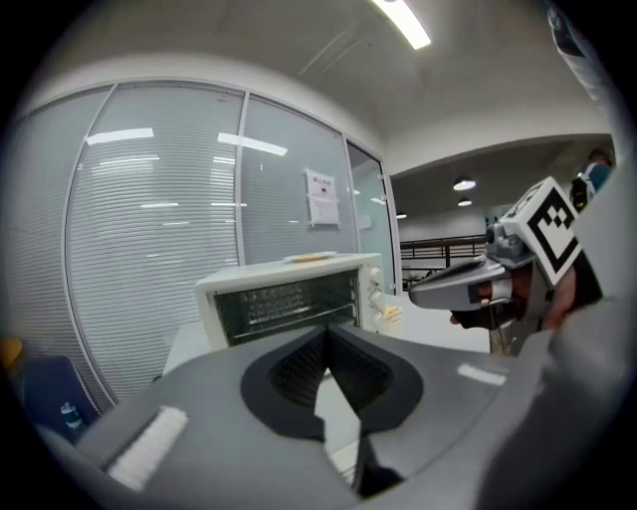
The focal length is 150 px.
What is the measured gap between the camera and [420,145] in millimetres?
1599

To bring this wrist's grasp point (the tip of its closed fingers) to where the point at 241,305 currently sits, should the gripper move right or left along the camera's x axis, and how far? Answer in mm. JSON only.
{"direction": "left", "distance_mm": 264}

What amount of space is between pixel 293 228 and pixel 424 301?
952mm

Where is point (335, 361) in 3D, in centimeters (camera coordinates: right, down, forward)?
(1.1, 7.4, 9.0)

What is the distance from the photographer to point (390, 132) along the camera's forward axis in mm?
1898

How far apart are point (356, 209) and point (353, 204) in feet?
0.358

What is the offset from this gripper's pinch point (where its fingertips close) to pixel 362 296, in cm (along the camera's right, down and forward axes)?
(9.9, 5.2, 24.4)

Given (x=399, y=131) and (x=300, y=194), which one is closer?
(x=300, y=194)

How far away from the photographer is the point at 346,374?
0.077 metres

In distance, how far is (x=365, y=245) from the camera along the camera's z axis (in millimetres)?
1615

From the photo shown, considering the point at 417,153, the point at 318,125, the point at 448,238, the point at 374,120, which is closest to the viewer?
the point at 318,125

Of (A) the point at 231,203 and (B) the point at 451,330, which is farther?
(A) the point at 231,203

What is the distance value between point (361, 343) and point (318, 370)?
0.131 ft

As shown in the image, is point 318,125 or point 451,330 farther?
point 318,125

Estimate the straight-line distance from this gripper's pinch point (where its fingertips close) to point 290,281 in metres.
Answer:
0.176

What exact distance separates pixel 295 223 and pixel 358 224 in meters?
0.711

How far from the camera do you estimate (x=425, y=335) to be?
1.217ft

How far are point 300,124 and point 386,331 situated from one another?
1578mm

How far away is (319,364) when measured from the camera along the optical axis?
0.293 ft

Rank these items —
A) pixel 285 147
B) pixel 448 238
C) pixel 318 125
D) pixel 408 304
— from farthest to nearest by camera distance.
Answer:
pixel 448 238, pixel 318 125, pixel 285 147, pixel 408 304

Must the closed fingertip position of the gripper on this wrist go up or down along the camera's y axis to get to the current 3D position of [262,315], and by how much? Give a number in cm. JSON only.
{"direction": "down", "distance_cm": 15.8}

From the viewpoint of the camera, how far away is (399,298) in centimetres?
69.9

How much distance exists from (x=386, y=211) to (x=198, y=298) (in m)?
2.250

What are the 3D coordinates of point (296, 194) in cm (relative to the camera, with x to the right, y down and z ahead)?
(-16.8, -42.5, 103.3)

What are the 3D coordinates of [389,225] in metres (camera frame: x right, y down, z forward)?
(1.012, -0.402, 2.021)

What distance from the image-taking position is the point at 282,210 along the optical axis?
965mm

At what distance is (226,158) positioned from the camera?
72.5cm
